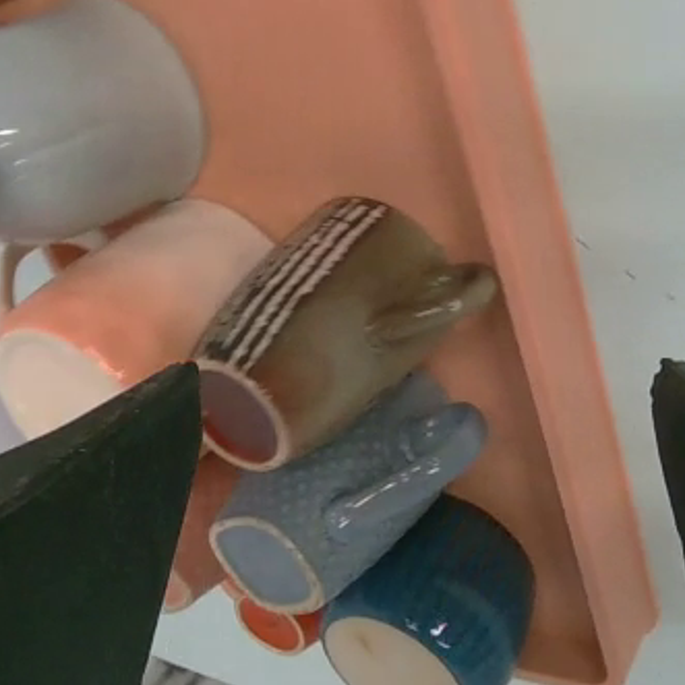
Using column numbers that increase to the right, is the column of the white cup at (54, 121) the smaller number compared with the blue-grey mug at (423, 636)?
Yes.
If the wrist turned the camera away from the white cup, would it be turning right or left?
Right.
